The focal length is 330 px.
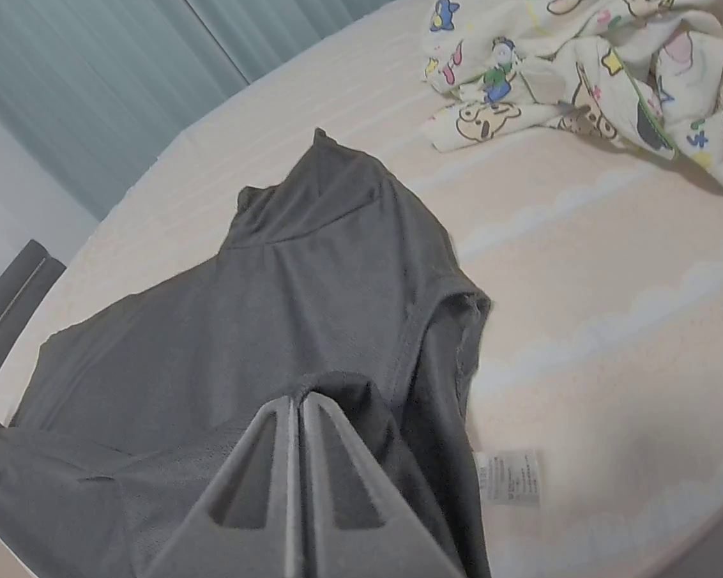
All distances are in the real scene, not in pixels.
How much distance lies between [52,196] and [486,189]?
2.70 metres

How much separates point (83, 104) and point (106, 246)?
1.61 metres

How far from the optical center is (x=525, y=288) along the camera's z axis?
0.544ft

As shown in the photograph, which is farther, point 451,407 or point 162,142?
point 162,142

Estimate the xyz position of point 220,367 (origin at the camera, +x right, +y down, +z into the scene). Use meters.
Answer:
(-0.094, 0.056, 0.214)

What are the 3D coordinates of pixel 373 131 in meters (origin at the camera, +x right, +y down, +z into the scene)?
(0.018, -0.168, 0.335)

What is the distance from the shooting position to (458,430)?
0.410 ft

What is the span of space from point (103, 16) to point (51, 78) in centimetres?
58.0

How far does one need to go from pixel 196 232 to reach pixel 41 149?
2.38 m

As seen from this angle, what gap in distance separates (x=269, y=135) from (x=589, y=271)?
507 mm

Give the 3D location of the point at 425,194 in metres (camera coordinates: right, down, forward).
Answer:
(0.048, -0.068, 0.240)

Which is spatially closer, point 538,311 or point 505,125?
point 538,311

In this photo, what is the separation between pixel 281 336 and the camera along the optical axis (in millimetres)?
209

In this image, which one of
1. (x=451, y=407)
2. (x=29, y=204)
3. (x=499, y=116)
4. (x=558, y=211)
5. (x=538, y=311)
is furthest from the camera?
(x=29, y=204)

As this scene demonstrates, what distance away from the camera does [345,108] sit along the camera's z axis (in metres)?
0.42

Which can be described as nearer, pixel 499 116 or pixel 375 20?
pixel 499 116

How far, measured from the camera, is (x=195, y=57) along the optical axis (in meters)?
1.23

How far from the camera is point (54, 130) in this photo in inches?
54.39

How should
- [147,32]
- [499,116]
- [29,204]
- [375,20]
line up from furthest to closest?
[29,204] > [147,32] > [375,20] > [499,116]

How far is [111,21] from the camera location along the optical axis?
0.99 meters

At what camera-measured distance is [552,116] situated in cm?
21.2

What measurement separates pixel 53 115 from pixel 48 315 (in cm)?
187.9

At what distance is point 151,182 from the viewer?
777mm
